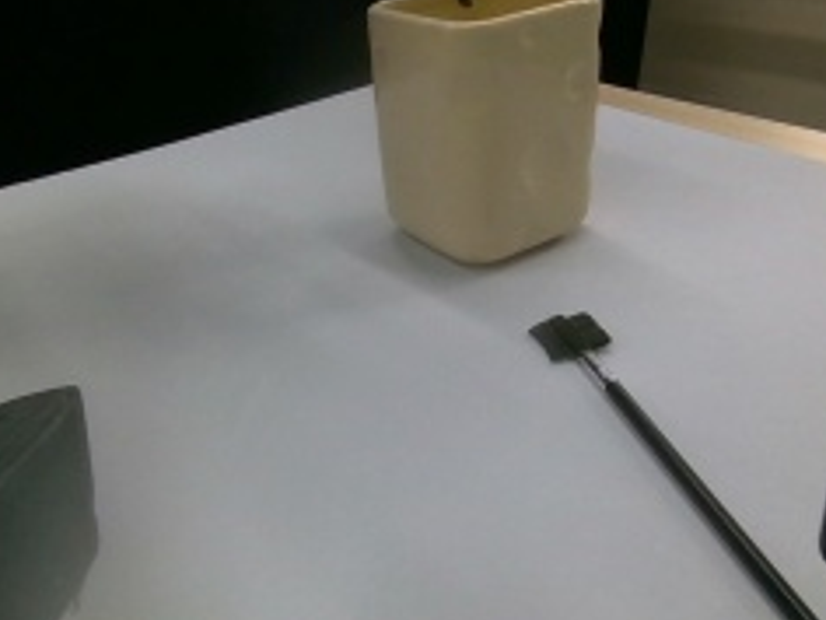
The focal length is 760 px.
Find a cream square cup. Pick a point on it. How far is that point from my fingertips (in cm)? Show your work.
Where the fingertips would meet: at (447, 406), depth: about 11.2 cm
Cream square cup: at (484, 68), depth: about 30.1 cm
Ahead = object depth - fingertip depth = 30.1 - 11.2 = 18.9 cm
Right of the fingertips: about 3.0 cm
Down from the fingertips: about -12.3 cm
Total distance = sqrt(ahead^2 + right^2 + down^2) = sqrt(18.9^2 + 3.0^2 + (-12.3)^2) = 22.7 cm
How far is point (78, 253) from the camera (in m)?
0.417
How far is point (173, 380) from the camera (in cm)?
30.8
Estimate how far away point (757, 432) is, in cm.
24.8
